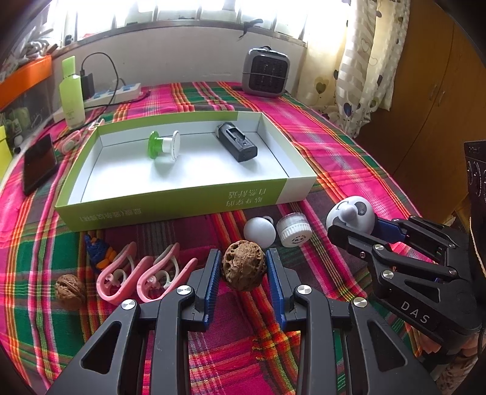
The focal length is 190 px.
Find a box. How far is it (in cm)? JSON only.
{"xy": [114, 185], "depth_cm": 16.2}
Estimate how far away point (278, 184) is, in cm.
15.8
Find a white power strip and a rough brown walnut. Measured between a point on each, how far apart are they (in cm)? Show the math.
White power strip: at (127, 92), depth ≈ 31.1 cm
Rough brown walnut: at (243, 268), depth ≈ 10.0 cm
Difference in the image plane ≈ 39.9 cm
Depth difference = 31.1 − 10.0 = 21.1 cm
Straight-line distance = √(difference in the image plane² + depth difference²) = √(39.9² + 21.1²) = 45.1 cm
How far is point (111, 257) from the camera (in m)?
0.11
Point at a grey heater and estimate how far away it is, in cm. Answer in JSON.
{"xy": [265, 67], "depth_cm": 36.5}
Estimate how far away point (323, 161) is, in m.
0.26
